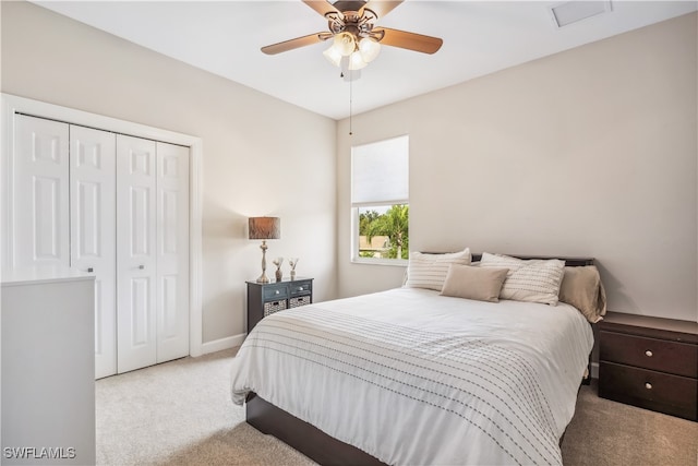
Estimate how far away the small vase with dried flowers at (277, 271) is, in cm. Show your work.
Edges: (278, 257), (278, 282)
Real size ≈ 27.3 cm
Apparent size = 282 - 257 = 25 px
Focal length ≈ 360 px
Depth = focal length * real size / apparent size = 360 * 27.3 / 25 = 393.1 cm
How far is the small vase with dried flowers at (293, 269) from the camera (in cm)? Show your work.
Edges: (294, 258), (290, 279)
Real size ≈ 25.7 cm
Apparent size = sqrt((294 - 290)^2 + (279 - 258)^2) = 21 px
Depth = focal length * real size / apparent size = 360 * 25.7 / 21 = 440.6 cm
